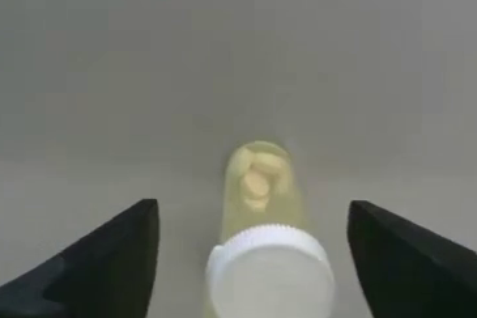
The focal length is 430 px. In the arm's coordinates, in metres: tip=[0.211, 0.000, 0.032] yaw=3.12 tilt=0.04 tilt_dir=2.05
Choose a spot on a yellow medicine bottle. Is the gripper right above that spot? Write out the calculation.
Yellow medicine bottle: pixel (262, 247)
Where the gripper would land: (255, 217)
Gap right in the image ≈ -0.001 m
Gap up in the image ≈ 0.008 m, after correcting for the viewing angle (in raw pixels, the point is below the landing spot)
Image right, in the arm's axes = (cos(yaw), sin(yaw)) = (cos(3.12), sin(3.12)) = (-1.000, 0.022)
Image up, in the arm's axes = (-sin(yaw), cos(yaw)) = (-0.022, -1.000)
Move = gap right × image right + gap up × image up = -0.001 × (-1.000, 0.022) + 0.008 × (-0.022, -1.000) = (0.001, -0.008) m
Goal = tip + move = (0.211, 0.000) + (0.001, -0.008) = (0.212, -0.008) m
Distance to move = √(0.001² + (-0.008)²) = 0.008 m
Lined up (within 0.02 m)? 0.008 < 0.02, so yes
